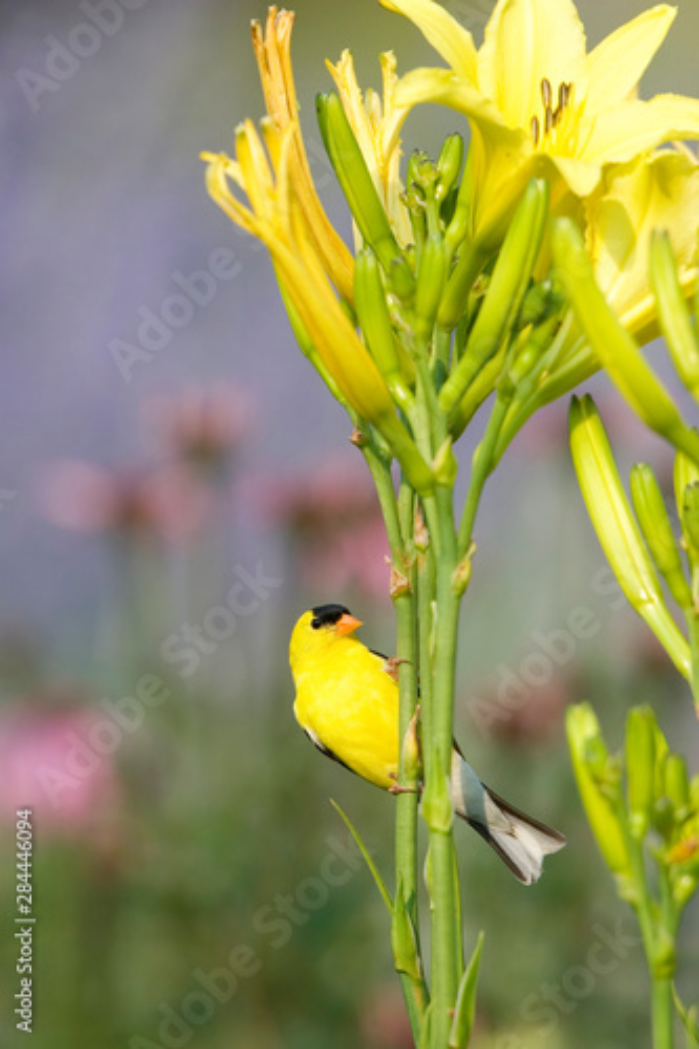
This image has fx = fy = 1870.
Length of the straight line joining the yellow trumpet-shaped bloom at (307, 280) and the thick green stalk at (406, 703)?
About 0.13 m
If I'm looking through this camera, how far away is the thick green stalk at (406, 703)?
About 0.54 m
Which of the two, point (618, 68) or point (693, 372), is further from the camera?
Point (618, 68)
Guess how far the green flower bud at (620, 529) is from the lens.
About 0.55 m
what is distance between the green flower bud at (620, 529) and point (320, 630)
About 0.27 m
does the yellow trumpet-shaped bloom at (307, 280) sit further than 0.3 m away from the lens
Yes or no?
Yes
